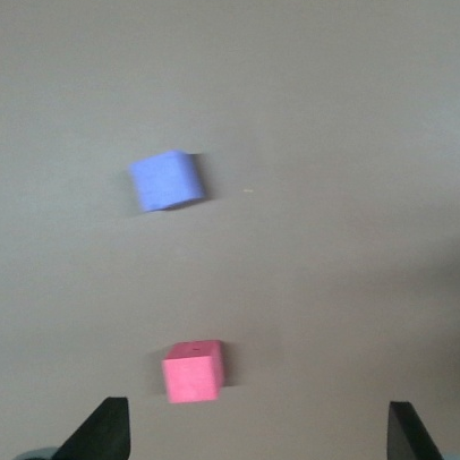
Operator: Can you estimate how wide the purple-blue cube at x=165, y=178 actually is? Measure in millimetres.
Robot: 73 mm
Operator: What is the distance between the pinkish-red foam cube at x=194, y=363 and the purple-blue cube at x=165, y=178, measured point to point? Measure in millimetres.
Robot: 228 mm
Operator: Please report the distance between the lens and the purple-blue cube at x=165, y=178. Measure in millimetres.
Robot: 513 mm
